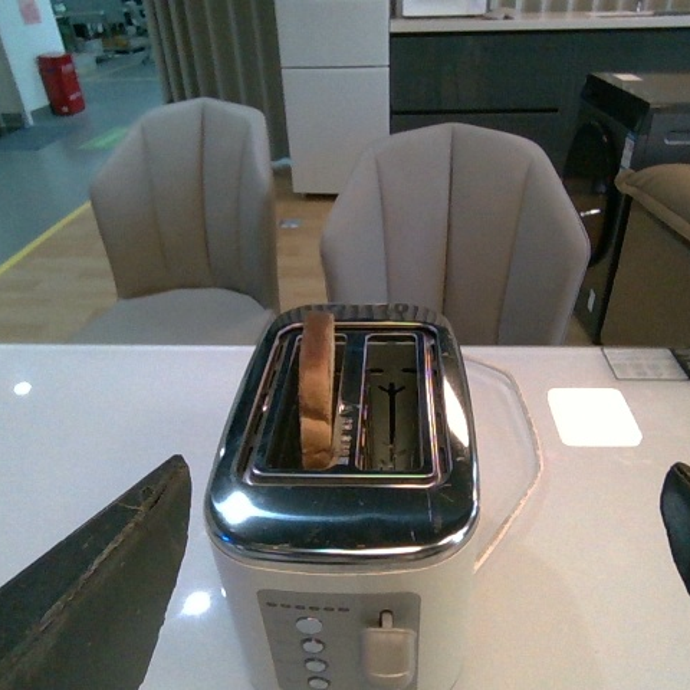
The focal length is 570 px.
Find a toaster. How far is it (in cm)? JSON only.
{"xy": [344, 559], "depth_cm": 27.0}
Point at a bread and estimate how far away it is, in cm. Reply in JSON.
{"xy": [315, 358], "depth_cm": 34.2}
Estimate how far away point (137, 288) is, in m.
1.458
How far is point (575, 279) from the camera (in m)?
1.048
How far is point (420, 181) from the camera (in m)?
1.098
